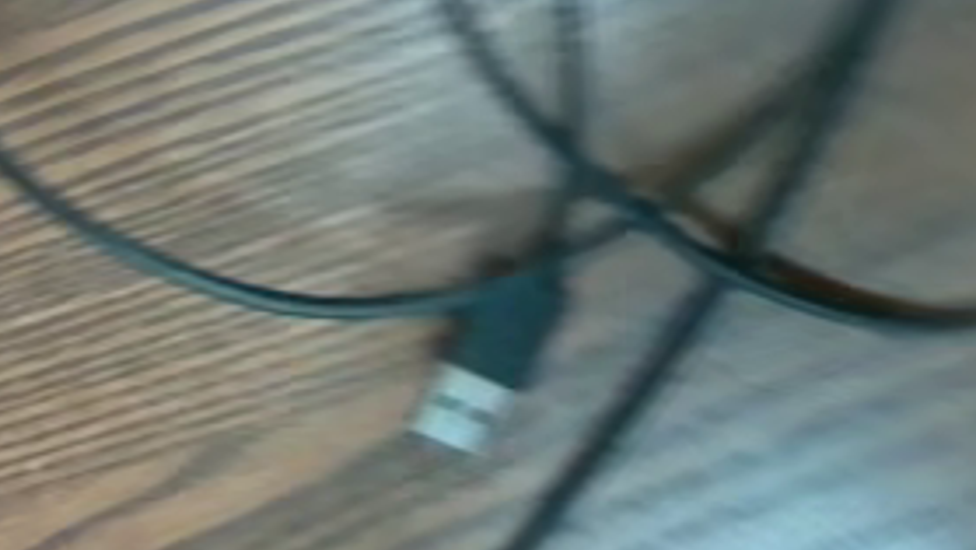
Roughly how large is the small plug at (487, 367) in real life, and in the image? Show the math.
Actual size ≈ 3.1 cm
Edges: (448, 447), (535, 271)
Size in pixels = √((535 - 448)² + (447 - 271)²) = 196 px
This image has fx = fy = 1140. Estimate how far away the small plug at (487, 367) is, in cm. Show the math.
Depth = focal length · actual size / size in pixels = 1140 · 3.1 / 196 = 18.0 cm
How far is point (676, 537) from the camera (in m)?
0.190
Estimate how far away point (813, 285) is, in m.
0.178
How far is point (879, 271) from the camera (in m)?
0.176
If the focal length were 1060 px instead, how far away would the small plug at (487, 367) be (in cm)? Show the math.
Depth = focal length · actual size / size in pixels = 1060 · 3.1 / 196 = 16.8 cm
